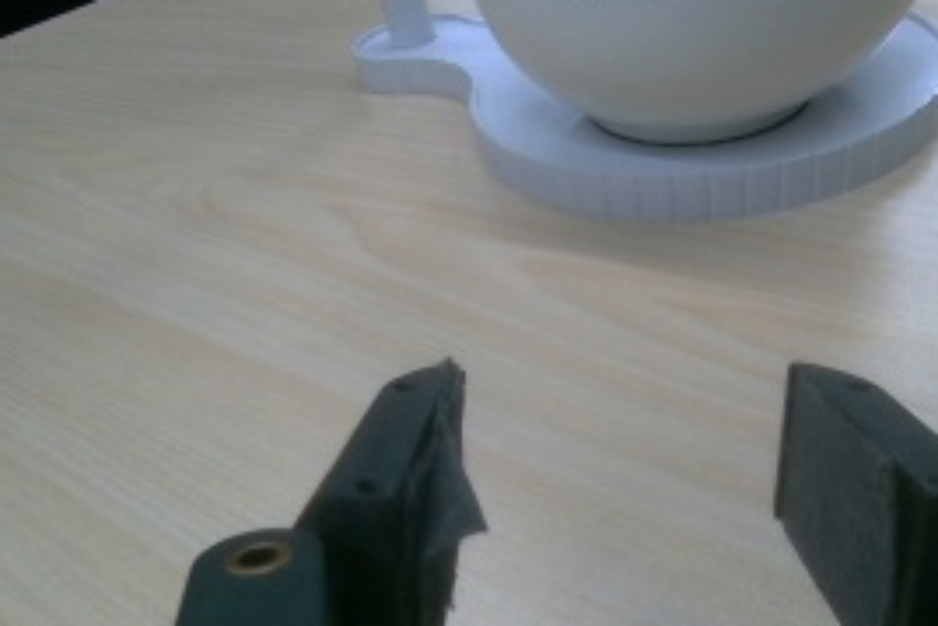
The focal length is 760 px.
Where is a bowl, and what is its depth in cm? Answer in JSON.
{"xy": [684, 43], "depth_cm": 18.6}
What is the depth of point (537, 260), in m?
0.222
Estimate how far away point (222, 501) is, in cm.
17.0
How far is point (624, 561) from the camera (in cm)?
14.4
